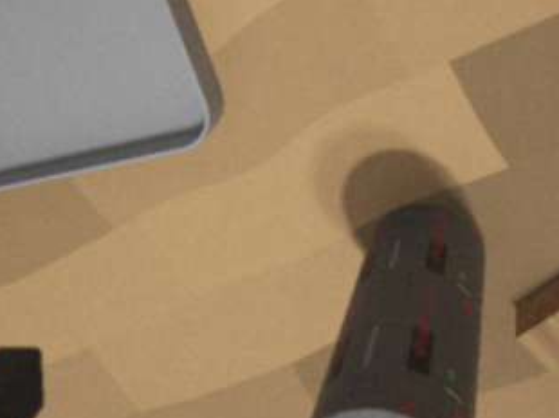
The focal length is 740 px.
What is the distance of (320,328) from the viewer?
0.38 metres

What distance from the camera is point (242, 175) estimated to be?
1.149 ft

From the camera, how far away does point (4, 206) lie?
1.317 feet

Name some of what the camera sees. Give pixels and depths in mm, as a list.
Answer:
- tray (33,58): 347 mm
- can (403,381): 232 mm

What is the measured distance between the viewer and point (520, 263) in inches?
13.05

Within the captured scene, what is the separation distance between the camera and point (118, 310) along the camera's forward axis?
1.363ft

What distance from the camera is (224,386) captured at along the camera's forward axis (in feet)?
1.38

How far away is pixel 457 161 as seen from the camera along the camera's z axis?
31.6cm

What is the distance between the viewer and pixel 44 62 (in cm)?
34.7
